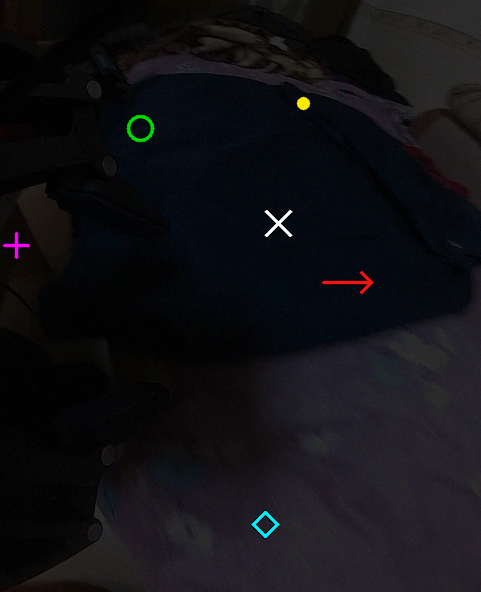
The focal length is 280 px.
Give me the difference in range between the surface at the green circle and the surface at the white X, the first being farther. 7.4 centimetres.
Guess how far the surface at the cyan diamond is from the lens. 9.2 centimetres.
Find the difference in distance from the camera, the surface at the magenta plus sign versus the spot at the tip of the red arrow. 29.7 centimetres.
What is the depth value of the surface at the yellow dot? 44.8 centimetres.
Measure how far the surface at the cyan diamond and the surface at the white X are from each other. 18.6 centimetres.
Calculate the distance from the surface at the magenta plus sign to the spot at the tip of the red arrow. 68.3 centimetres.
